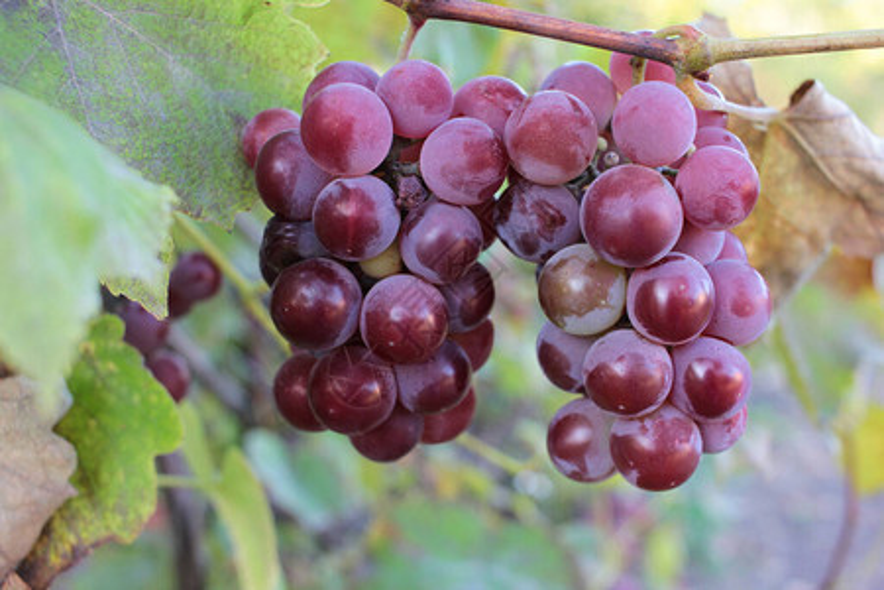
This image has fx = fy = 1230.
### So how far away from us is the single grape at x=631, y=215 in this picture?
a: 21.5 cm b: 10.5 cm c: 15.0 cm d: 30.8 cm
a

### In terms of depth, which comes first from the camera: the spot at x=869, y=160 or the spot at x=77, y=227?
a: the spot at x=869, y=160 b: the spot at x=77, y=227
b

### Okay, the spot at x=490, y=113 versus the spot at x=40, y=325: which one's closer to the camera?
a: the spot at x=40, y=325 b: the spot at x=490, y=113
a

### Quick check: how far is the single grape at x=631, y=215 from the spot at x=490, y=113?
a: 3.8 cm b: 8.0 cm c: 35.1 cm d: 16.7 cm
a

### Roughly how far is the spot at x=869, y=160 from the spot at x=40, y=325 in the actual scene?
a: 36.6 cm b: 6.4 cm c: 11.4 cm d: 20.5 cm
d

